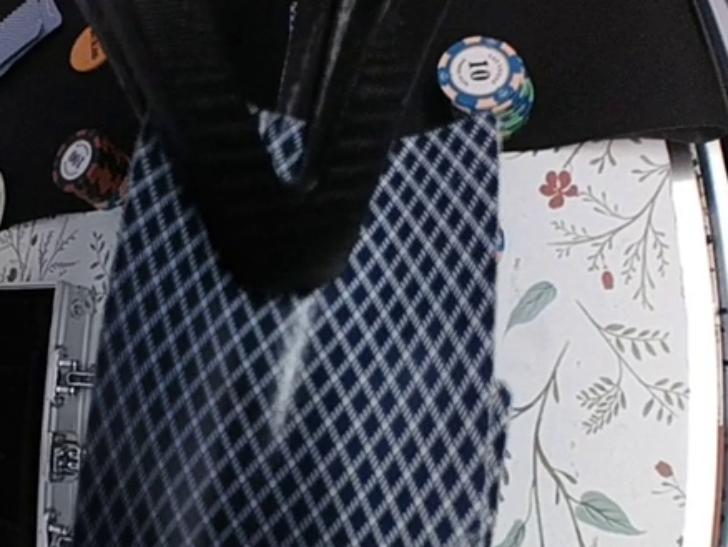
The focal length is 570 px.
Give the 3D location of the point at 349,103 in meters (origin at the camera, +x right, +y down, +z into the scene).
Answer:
(-0.002, -0.022, 0.072)

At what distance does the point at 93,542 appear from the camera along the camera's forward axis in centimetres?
5.7

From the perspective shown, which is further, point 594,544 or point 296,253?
point 594,544

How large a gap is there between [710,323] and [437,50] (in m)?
0.197

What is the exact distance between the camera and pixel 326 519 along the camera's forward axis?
0.201 feet

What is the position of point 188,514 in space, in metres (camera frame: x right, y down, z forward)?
(-0.020, 0.029, 0.061)

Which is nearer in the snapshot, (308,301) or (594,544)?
(308,301)

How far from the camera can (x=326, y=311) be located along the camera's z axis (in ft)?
0.232

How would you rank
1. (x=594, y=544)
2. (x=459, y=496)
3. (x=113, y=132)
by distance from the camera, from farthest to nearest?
(x=113, y=132)
(x=594, y=544)
(x=459, y=496)

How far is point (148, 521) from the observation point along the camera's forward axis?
6.0cm

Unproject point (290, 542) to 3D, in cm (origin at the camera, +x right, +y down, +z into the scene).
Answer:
(-0.8, 3.1, 6.0)

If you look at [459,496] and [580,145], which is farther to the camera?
[580,145]

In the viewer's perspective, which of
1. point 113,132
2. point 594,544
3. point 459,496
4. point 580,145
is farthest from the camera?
point 113,132

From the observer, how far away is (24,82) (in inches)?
15.58

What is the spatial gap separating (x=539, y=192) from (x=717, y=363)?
0.122 metres

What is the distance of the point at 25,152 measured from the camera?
0.371 meters

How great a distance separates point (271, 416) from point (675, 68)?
271mm

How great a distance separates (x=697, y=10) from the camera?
253 millimetres

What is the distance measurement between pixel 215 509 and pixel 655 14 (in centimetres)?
30.5

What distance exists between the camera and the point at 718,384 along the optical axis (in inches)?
9.26

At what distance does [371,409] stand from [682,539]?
22.0cm

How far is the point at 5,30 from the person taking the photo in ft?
1.375
